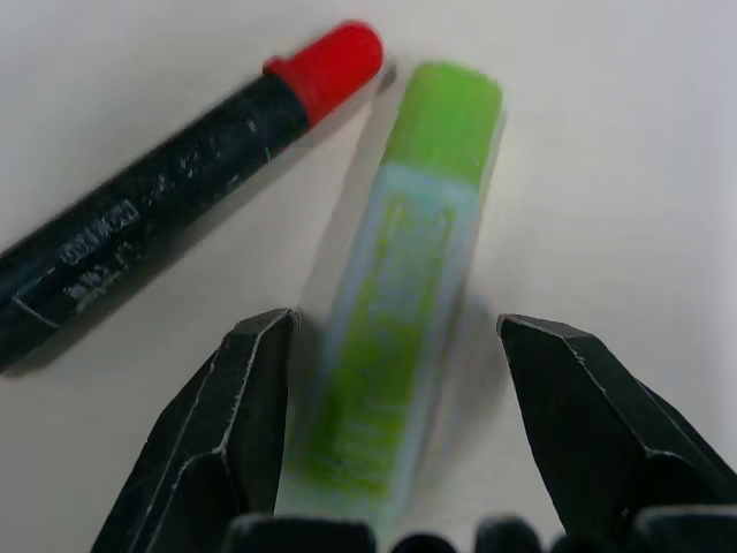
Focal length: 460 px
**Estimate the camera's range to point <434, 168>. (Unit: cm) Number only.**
10.9

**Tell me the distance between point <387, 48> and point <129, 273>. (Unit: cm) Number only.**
9.1

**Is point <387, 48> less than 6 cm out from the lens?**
no

